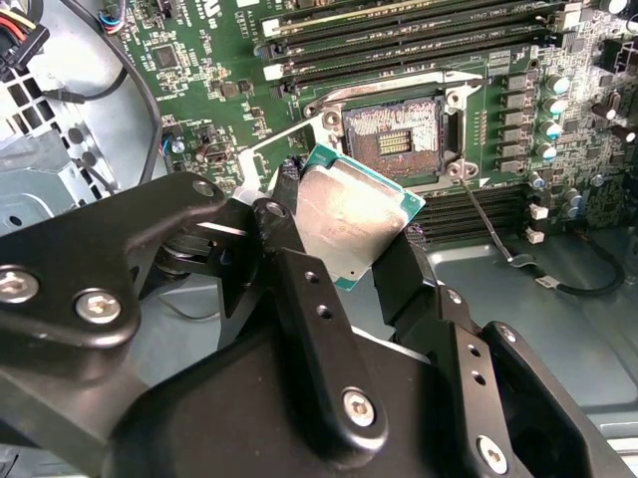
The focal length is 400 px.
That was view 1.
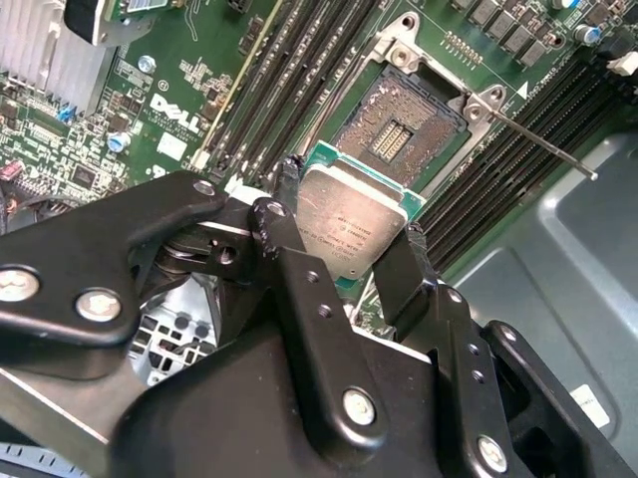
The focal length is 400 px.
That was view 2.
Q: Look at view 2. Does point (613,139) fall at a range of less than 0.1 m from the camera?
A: No.
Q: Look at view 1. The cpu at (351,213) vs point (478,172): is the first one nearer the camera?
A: Yes.
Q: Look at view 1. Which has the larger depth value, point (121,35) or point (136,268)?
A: Point (121,35).
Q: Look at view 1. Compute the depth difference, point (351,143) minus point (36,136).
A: 0.052 m.
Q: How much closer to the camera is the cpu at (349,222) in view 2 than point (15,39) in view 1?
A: 0.034 m.
